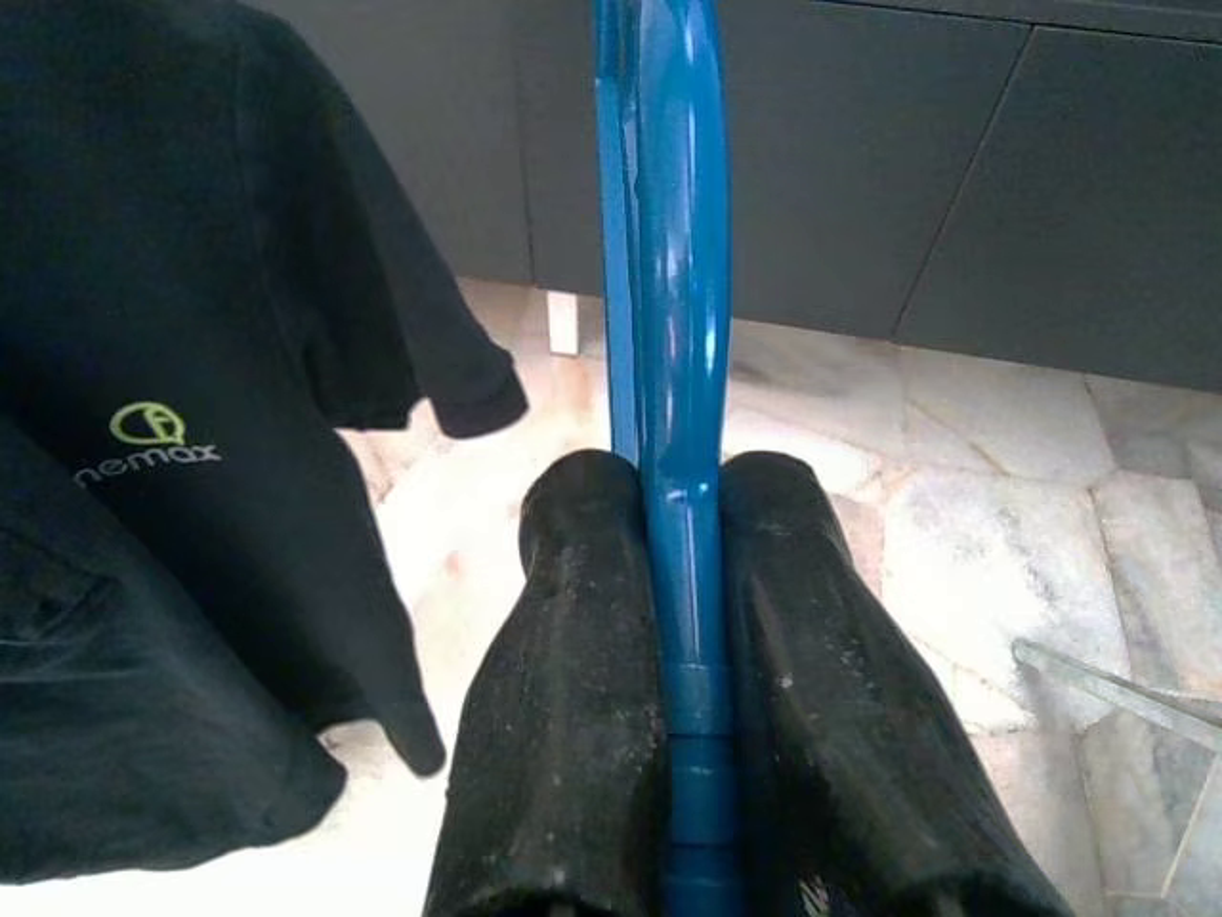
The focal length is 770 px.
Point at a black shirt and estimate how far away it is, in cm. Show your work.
Location: (172, 438)
Edge pixels: (101, 498), (408, 205)
Apparent size = sqrt((408 - 101)^2 + (498 - 205)^2) = 424 px
Real size ≈ 17.9 cm
Distance = focal length * real size / apparent size = 770 * 17.9 / 424 = 32.5 cm
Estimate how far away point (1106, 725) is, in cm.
78.5
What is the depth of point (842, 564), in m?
0.075
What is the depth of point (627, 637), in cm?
6.6
